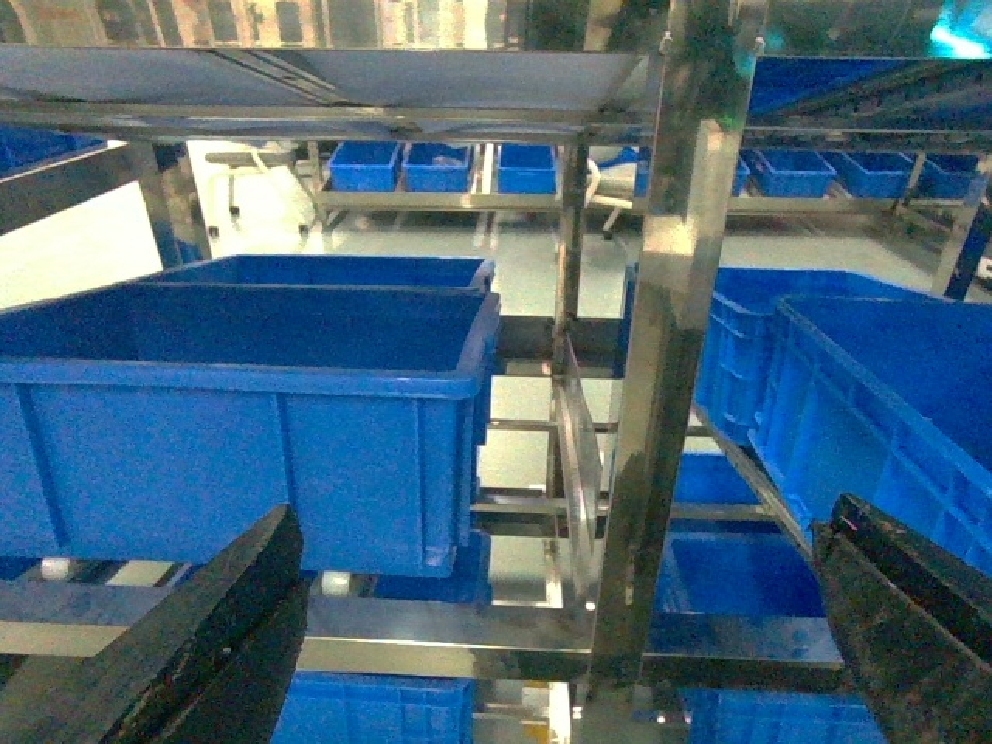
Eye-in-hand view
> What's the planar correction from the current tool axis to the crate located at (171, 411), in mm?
248 mm left, 174 mm down
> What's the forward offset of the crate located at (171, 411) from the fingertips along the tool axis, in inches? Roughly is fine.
about 12 in
